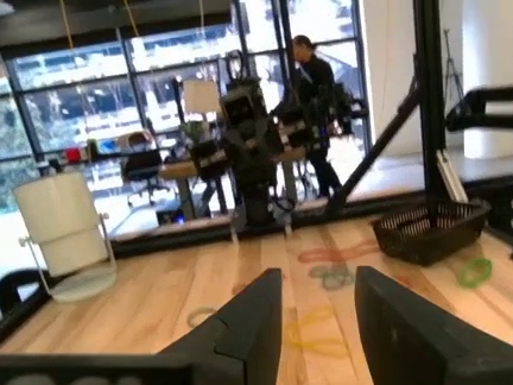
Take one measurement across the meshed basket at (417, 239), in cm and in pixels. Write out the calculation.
Real size ≈ 16.3 cm
Opposite edges: (381, 249), (487, 213)
Apparent size = √((487 - 381)² + (249 - 213)²) = 112 px
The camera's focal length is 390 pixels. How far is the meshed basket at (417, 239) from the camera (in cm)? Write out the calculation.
Distance = focal length · real size / apparent size = 390 · 16.3 / 112 = 56.8 cm
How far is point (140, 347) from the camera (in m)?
0.459
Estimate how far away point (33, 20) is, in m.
3.859
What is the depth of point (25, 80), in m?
3.945
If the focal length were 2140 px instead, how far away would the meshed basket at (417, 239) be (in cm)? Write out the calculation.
Distance = focal length · real size / apparent size = 2140 · 16.3 / 112 = 311.4 cm
